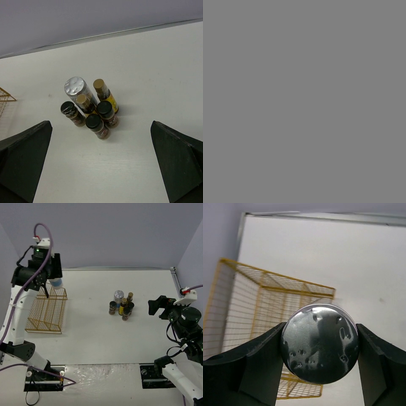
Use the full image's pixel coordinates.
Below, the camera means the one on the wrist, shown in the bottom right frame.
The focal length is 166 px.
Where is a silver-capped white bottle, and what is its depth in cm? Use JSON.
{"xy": [319, 349], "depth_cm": 11.4}
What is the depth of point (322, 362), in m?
0.114
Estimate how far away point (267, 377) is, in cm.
9.7
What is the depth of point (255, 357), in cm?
8.2
